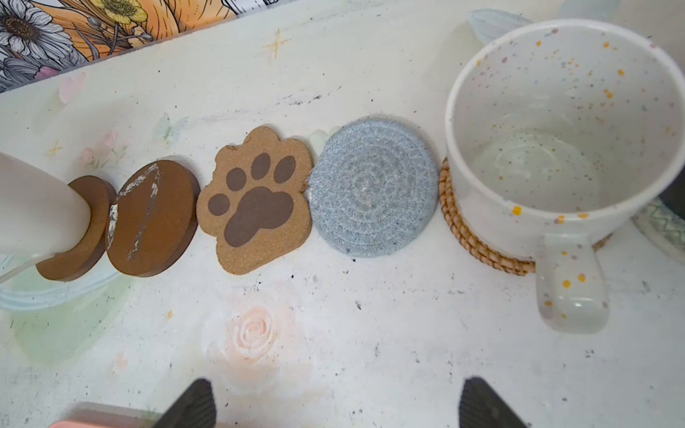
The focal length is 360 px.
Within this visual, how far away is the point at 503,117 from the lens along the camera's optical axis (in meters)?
0.217

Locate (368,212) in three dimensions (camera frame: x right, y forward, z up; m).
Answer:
(0.019, 0.269, 0.001)

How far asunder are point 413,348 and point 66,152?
18.58 inches

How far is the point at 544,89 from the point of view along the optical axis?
19.5 centimetres

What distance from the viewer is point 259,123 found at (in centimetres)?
34.2

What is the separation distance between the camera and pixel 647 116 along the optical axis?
0.507 ft

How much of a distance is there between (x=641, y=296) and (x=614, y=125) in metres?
0.093

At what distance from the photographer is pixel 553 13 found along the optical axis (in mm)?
269

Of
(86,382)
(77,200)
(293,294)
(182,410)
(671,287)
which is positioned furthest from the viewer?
(77,200)

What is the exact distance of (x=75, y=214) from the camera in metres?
0.350

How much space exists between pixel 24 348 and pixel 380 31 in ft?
1.519

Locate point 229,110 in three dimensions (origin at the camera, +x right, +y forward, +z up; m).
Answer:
(-0.118, 0.361, 0.100)

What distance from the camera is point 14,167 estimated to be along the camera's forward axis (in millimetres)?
302

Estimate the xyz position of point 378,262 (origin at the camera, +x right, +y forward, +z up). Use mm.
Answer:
(26, 261, -33)

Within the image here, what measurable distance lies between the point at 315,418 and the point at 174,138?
0.295m

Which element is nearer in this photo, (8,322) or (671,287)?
(671,287)

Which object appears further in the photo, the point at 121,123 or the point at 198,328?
the point at 121,123

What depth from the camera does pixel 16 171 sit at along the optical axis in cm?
30.1

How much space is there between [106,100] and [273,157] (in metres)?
0.288

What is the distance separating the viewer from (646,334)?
199 millimetres

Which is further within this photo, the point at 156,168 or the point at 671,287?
the point at 156,168

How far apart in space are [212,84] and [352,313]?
0.281 m

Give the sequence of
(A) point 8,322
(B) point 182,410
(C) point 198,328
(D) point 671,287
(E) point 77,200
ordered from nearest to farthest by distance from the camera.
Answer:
(B) point 182,410
(D) point 671,287
(C) point 198,328
(E) point 77,200
(A) point 8,322
